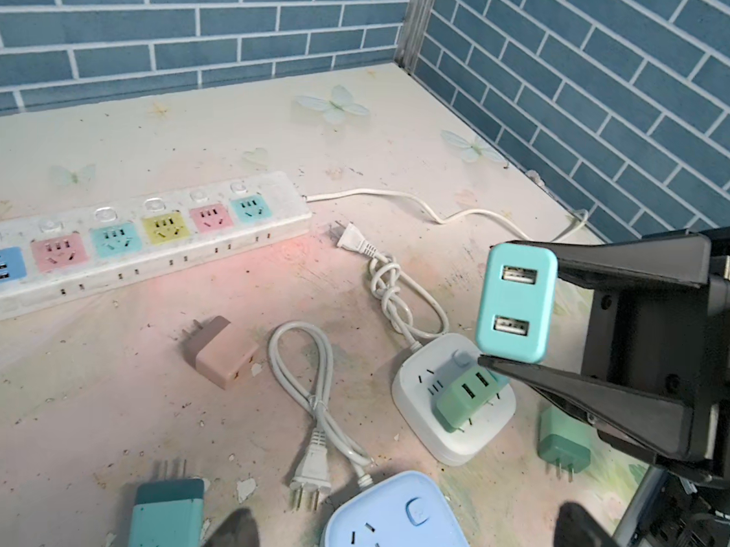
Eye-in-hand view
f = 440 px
how wide the teal plug is? -> 1 inch
Say the depth of the teal plug. -> 7 inches
